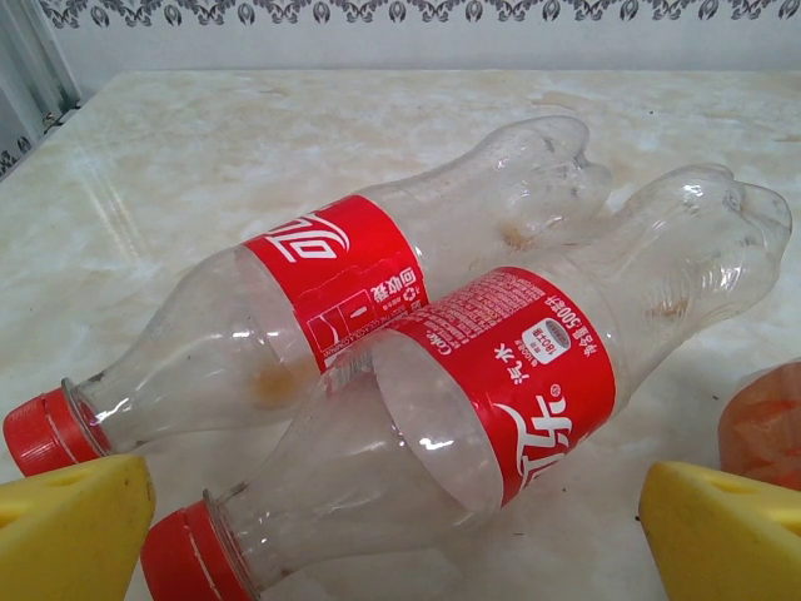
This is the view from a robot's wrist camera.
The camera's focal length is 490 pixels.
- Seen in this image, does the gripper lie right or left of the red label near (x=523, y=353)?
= left
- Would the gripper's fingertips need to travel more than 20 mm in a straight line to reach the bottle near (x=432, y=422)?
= yes
